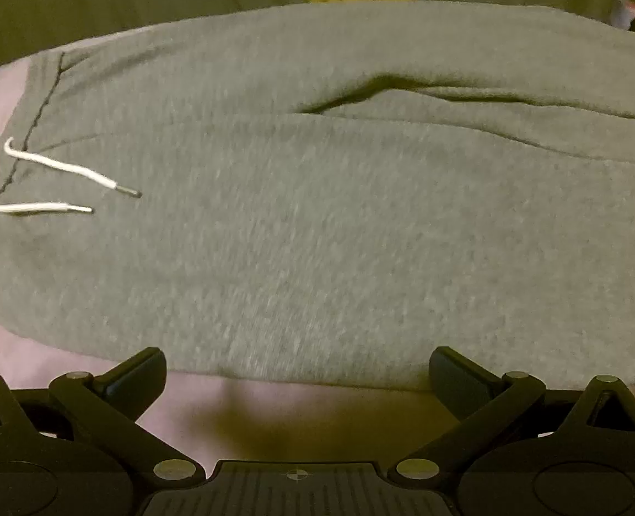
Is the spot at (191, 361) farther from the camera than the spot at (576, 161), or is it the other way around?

The spot at (576, 161).

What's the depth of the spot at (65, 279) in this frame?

24.0 cm.

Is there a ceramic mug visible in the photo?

No, there is no ceramic mug visible in the photo.

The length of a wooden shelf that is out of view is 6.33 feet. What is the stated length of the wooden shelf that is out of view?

6.33 feet

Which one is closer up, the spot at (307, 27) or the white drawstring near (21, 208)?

The white drawstring near (21, 208).

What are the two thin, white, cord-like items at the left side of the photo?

They are the ends of a drawstring.

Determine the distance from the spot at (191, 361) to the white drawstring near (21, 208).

18.1 cm.

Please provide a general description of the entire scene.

A grey fabric garment with white cords at its left end lies across a pale pink surface. The black jaws of a gripper extend into view along the bottom edge. A dark greenish-brown area is visible along the top of the photo.

